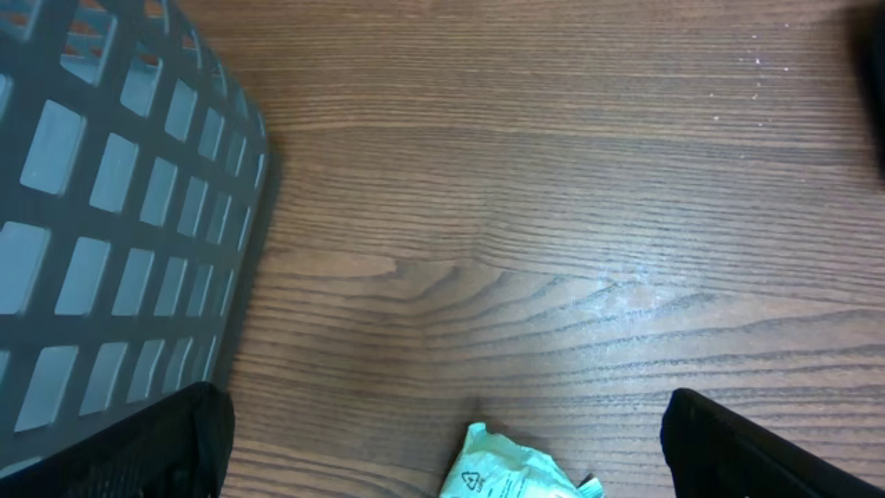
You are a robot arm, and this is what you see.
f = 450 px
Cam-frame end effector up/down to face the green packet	down
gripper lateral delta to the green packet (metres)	right 0.03
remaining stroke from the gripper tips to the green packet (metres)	0.09
